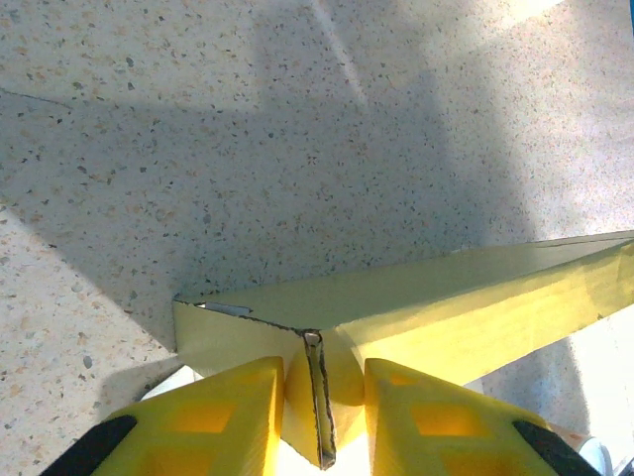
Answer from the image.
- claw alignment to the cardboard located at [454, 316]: 38 millimetres to the right, 2 millimetres up
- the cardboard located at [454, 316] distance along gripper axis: 22 millimetres
